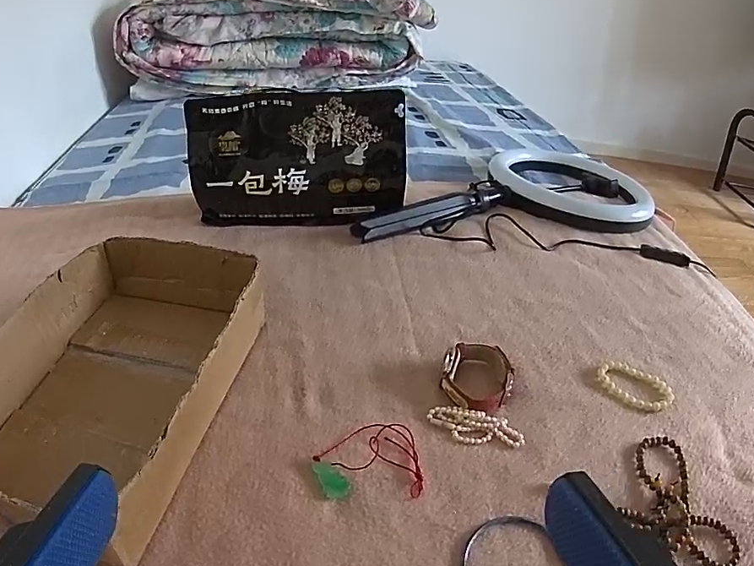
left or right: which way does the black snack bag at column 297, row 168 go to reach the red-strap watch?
Right
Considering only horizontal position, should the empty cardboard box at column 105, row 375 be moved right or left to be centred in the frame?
Right
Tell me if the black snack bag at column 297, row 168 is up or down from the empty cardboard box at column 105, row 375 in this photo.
Up
